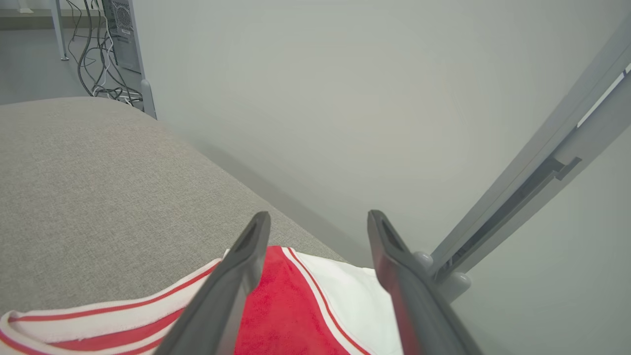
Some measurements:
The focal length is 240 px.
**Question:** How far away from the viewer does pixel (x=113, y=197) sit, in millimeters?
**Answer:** 244 mm

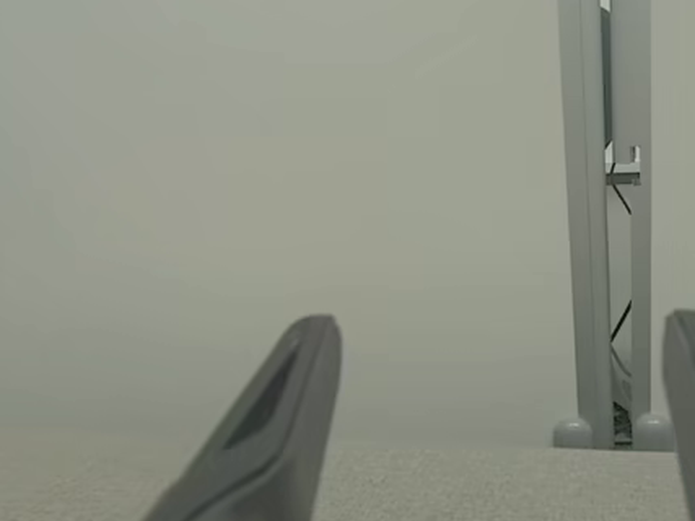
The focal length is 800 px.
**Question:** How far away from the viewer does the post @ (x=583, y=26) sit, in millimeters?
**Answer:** 650 mm

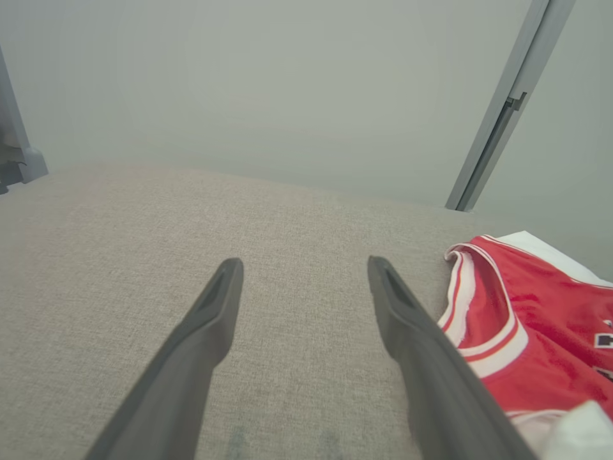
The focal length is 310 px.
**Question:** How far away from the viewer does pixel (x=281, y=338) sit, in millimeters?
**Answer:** 202 mm

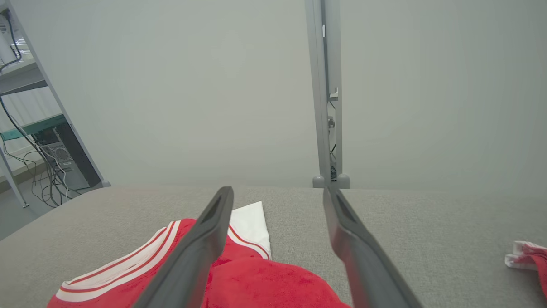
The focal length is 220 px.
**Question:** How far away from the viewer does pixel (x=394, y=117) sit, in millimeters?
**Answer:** 582 mm

